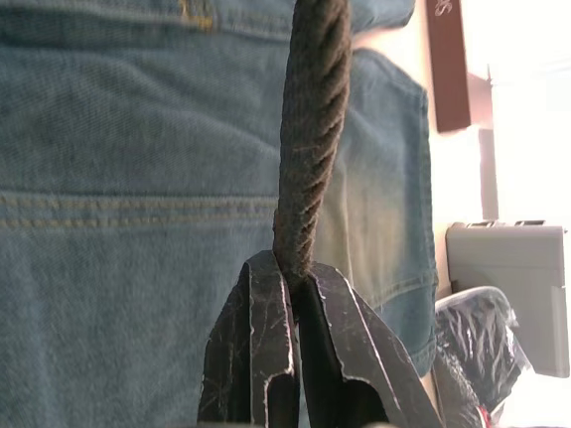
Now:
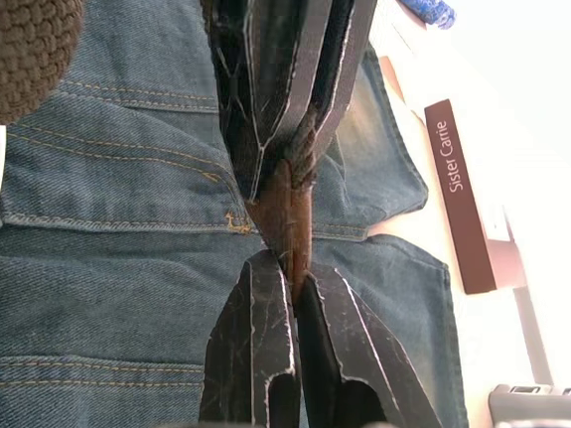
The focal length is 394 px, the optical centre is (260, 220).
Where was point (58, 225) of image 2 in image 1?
out of view
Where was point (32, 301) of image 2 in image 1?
out of view
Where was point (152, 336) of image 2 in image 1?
[96, 161]
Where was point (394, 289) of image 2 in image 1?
[375, 114]
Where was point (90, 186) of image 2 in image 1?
out of view
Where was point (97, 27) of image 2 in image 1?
out of view
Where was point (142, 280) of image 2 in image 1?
[68, 84]
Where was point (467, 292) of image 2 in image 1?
[439, 123]
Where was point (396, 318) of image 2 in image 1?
[376, 146]
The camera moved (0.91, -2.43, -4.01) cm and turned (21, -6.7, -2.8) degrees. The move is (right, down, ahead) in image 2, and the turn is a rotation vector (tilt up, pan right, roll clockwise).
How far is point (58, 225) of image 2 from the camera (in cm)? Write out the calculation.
Same point in image 1: out of view, so can't triangulate
Depth by eye ≈ 15.5 cm
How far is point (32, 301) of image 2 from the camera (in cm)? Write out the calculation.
Same point in image 1: out of view, so can't triangulate
Depth by eye ≈ 14.1 cm
